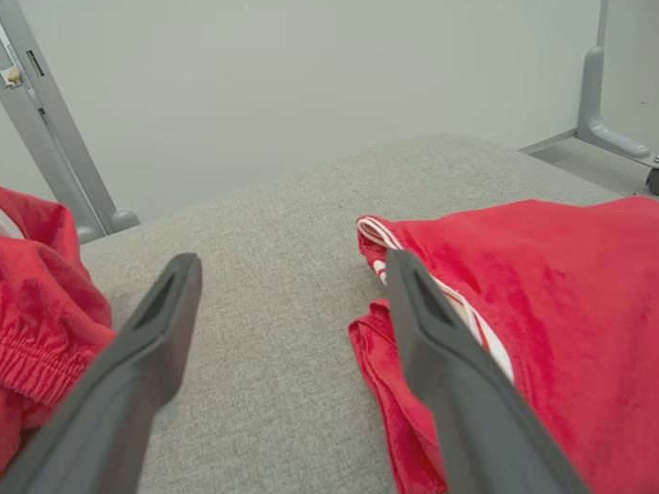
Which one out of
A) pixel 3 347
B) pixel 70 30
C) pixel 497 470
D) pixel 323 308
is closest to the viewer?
pixel 497 470

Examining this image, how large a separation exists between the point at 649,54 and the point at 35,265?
69.57 inches

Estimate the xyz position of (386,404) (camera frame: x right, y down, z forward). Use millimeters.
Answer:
(21, 60, 181)

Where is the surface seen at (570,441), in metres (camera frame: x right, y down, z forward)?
(0.080, 0.065, 0.165)

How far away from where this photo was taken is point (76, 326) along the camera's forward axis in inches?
7.78

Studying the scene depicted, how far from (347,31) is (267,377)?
1.958ft

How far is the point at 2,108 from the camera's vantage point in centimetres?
53.1

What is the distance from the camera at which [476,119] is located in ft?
2.859

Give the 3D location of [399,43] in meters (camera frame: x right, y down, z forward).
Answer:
(0.110, -0.315, 0.729)

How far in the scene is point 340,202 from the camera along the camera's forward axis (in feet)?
1.169

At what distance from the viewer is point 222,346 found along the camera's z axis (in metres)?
0.246

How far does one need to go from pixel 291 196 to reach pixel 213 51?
0.346 meters

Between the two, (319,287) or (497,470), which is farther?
(319,287)

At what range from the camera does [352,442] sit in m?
0.194

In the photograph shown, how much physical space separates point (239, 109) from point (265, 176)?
118 mm

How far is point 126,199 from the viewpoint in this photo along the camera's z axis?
0.660 metres

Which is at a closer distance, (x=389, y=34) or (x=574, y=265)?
(x=574, y=265)

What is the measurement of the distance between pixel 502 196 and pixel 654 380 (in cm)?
17.7

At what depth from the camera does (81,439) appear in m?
0.063

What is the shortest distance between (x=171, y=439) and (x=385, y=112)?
0.670 m

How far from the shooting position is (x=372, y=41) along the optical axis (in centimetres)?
70.7

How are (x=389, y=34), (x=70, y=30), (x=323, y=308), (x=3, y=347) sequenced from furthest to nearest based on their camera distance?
(x=389, y=34)
(x=70, y=30)
(x=323, y=308)
(x=3, y=347)
